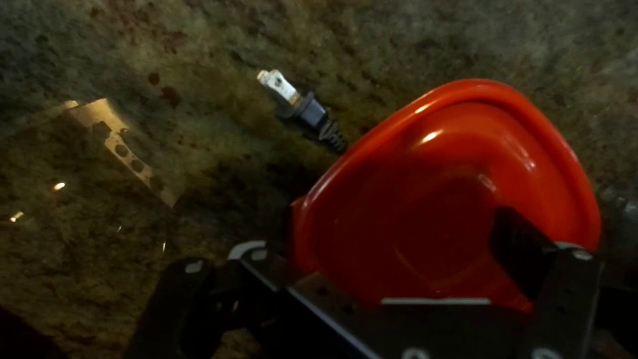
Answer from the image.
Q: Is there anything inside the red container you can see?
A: No, the red container looks empty.
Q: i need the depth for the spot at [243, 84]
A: 18 cm
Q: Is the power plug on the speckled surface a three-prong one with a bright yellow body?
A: No, the plug's body is dark, not bright yellow.
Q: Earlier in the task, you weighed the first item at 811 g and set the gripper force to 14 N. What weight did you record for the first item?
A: 811 g
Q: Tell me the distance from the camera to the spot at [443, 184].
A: 20 cm
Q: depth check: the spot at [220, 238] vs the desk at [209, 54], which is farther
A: the spot at [220, 238]
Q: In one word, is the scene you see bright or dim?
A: Dim
